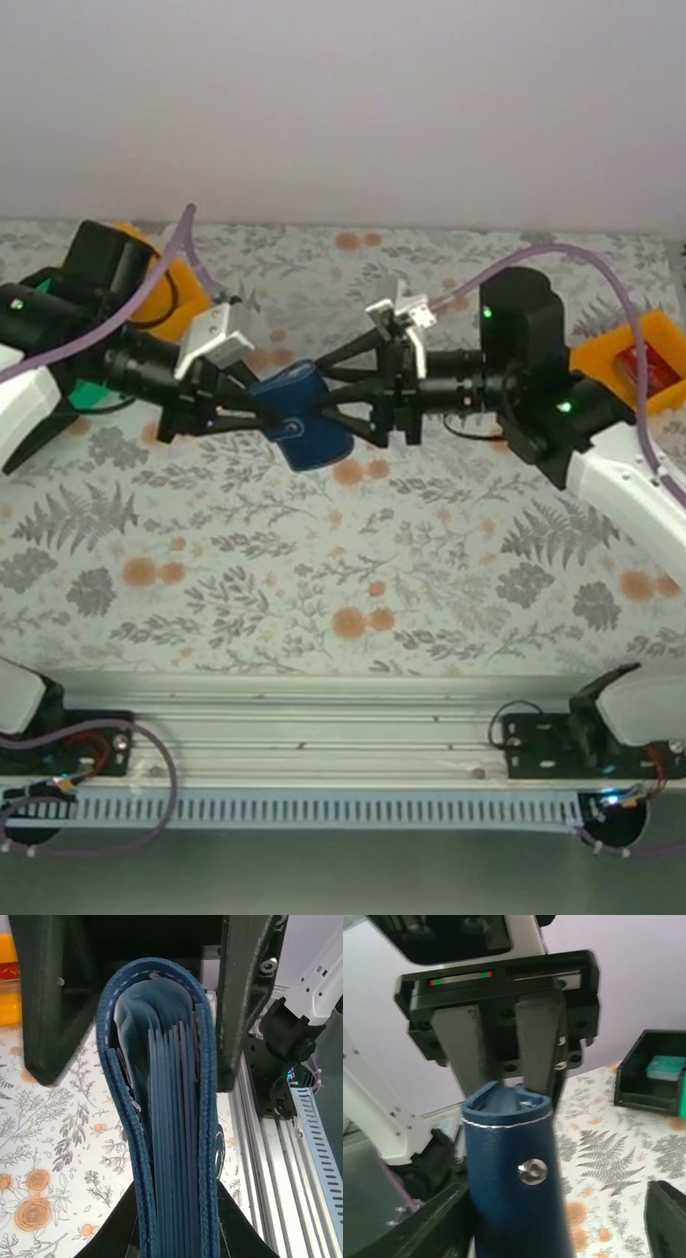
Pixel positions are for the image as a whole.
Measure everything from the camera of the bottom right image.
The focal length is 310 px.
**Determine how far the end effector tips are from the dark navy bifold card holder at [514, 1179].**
1.0 in

